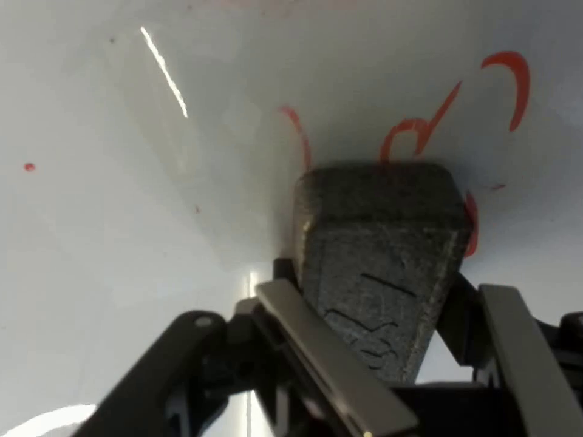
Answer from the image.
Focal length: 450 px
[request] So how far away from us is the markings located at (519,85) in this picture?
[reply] 0.136 meters
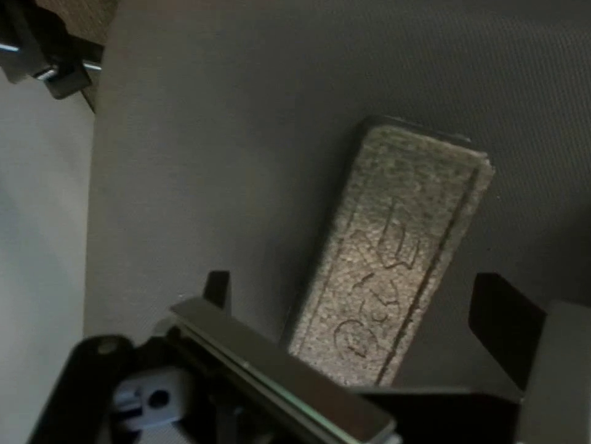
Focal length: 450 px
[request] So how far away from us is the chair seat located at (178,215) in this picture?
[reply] 0.219 meters
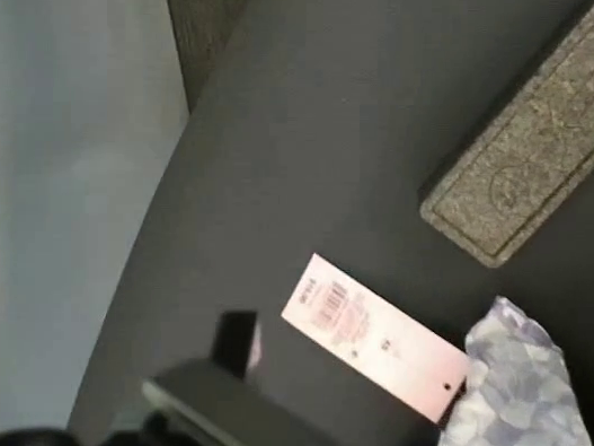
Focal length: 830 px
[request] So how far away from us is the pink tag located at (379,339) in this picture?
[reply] 0.442 meters
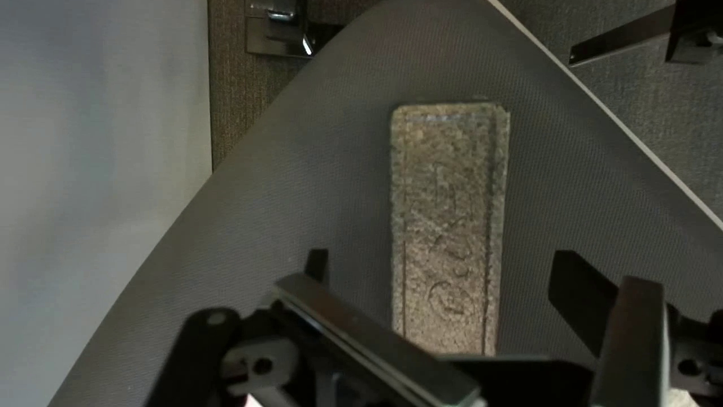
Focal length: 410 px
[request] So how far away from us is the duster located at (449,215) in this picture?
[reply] 0.219 meters
